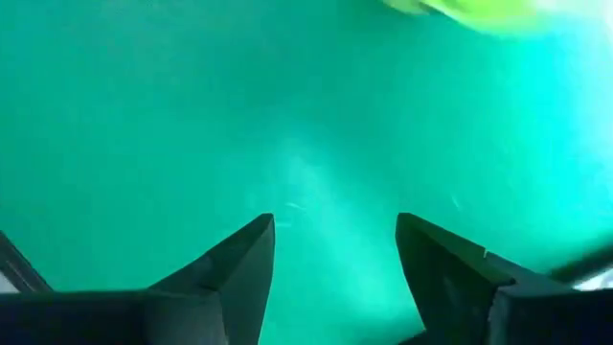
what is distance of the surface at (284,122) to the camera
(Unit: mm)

Close to 227 millimetres.

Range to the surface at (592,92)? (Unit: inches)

Somewhere near 10.1 inches.

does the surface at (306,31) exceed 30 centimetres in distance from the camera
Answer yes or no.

no

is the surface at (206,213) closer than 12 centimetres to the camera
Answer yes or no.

no

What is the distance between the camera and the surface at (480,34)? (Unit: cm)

It's roughly 23.0 centimetres from the lens.

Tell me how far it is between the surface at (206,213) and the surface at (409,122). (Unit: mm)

172 millimetres or so.

